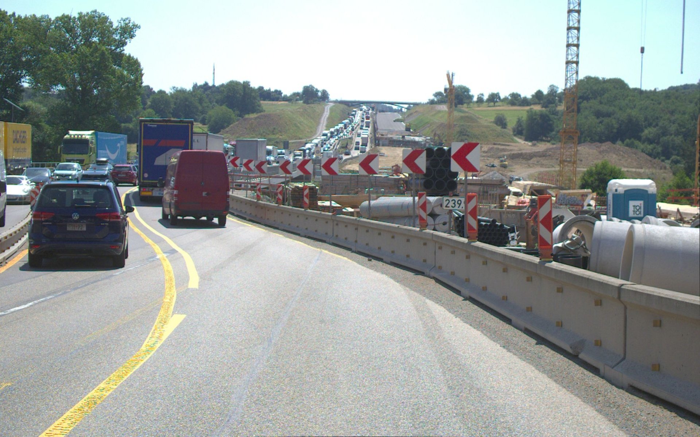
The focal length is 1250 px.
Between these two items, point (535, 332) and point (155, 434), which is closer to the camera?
point (155, 434)

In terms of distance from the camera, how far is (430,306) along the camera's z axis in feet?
55.4

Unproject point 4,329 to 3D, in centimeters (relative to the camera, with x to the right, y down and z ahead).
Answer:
(-372, 124, 1355)

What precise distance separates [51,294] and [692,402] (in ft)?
37.1

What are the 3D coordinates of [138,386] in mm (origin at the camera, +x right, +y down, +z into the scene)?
(-1639, 1340, 9781)

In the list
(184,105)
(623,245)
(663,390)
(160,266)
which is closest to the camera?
(663,390)

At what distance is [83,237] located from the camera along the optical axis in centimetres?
2212

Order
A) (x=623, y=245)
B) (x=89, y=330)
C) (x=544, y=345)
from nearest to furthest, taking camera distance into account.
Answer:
(x=544, y=345)
(x=89, y=330)
(x=623, y=245)

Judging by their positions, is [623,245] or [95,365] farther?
[623,245]

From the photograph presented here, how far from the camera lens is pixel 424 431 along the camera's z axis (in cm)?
806

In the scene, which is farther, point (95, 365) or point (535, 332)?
point (535, 332)

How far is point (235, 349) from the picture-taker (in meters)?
12.2

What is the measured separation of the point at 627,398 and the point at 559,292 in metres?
3.43

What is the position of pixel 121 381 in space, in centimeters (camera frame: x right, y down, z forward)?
(-181, 134, 1003)

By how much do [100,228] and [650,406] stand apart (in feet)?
47.6

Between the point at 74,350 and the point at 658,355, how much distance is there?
5504 mm

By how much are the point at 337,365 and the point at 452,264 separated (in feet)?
33.0

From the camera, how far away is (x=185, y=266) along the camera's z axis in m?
24.0

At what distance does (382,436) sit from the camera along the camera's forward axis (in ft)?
26.1

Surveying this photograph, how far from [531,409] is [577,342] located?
2.83 m

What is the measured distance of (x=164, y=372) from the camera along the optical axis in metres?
10.6

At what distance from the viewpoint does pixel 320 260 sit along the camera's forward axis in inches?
1064

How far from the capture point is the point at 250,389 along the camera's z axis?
9.78 meters
